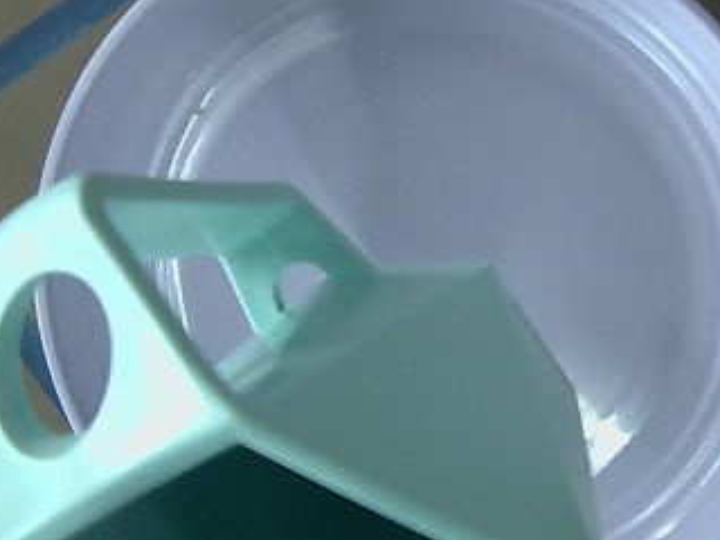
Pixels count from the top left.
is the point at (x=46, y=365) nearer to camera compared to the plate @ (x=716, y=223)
No.
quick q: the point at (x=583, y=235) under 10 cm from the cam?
No.
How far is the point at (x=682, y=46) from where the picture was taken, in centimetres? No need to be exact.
The camera is 23 cm from the point at (x=682, y=46).
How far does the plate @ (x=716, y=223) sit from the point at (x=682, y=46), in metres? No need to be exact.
I'd say 0.04 m.
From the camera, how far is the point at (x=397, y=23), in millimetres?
Around 259 mm.
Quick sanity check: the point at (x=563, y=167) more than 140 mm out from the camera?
Yes.
